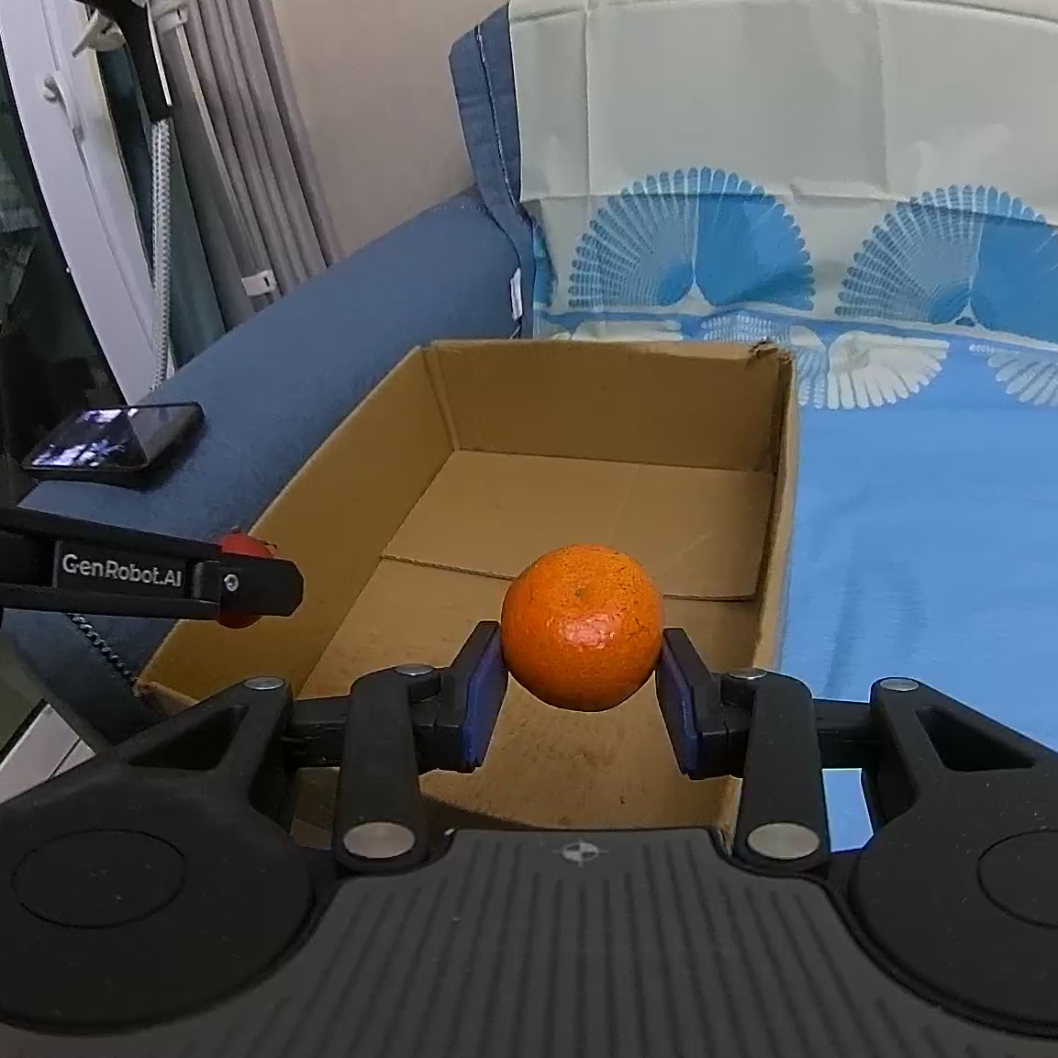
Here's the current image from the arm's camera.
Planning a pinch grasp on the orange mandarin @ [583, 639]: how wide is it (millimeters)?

33

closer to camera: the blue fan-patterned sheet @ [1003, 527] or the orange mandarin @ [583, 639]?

orange mandarin

